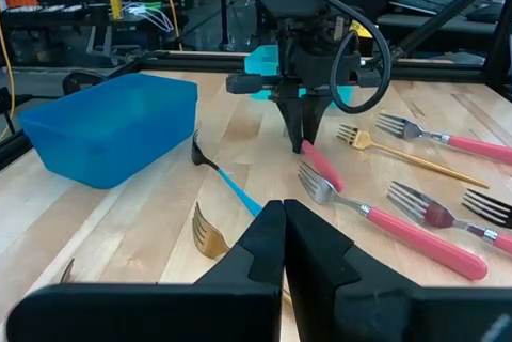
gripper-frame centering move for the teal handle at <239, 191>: Left 2 cm, then down 11 cm.
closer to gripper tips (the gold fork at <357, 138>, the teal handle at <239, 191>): The teal handle.
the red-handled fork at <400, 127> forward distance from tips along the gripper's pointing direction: 37 cm.
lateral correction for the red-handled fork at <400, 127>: Right.
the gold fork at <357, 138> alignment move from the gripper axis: Right 13 cm, then down 8 cm.
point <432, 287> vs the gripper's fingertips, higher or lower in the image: Lower.
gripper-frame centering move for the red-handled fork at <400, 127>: Right 20 cm, then down 8 cm.
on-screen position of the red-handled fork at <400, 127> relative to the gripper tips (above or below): Above.
